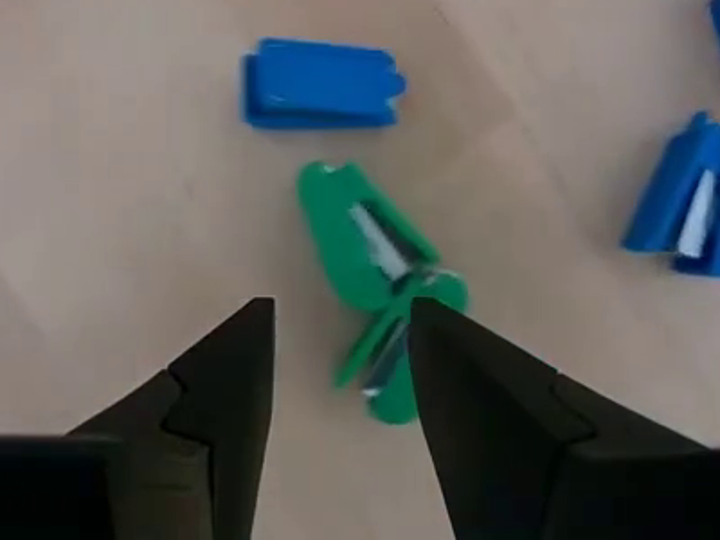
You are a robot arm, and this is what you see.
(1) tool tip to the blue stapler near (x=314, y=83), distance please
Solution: 2.3 in.
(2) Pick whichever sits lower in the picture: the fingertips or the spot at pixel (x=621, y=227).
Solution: The fingertips.
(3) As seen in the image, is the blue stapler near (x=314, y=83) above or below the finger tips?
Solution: Above.
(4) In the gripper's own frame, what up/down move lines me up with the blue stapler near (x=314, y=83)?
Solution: 1.5 in up.
